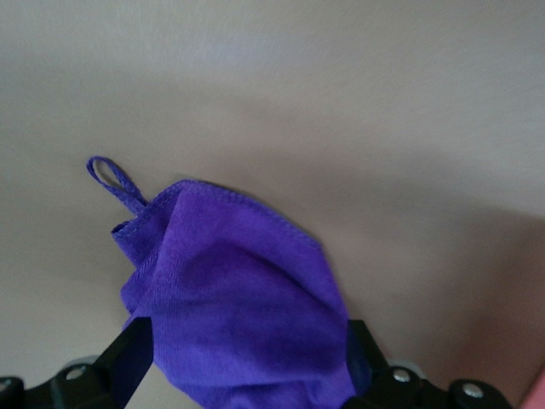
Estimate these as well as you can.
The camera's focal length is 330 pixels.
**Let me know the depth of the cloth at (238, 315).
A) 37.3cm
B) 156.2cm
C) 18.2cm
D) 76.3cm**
C

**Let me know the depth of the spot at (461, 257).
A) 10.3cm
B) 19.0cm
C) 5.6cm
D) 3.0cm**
B

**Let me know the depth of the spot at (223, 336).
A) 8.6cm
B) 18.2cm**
B

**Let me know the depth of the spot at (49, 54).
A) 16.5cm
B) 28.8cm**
A

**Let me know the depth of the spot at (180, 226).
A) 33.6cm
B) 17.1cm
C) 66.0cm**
B

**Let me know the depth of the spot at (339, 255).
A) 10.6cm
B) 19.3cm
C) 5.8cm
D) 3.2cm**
B

